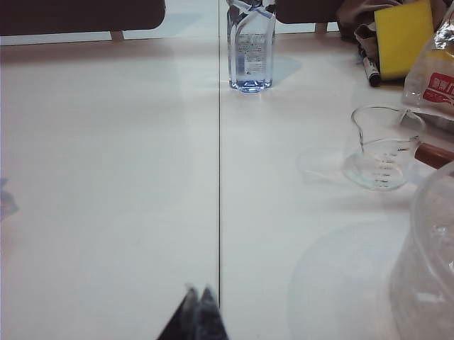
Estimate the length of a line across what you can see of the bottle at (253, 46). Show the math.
Actual span ~ 5.8 cm
Edge pixels: (228, 46), (272, 46)
Apparent span = 272 - 228 = 44 px
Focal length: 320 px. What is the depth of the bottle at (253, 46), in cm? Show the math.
Distance from the camera = focal length * actual span / apparent span = 320 * 5.8 / 44 = 42.2 cm
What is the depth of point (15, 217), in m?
0.28
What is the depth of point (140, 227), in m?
0.26
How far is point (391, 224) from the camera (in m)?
0.26
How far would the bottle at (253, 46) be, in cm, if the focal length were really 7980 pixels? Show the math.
Distance from the camera = focal length * actual span / apparent span = 7980 * 5.8 / 44 = 1051.9 cm
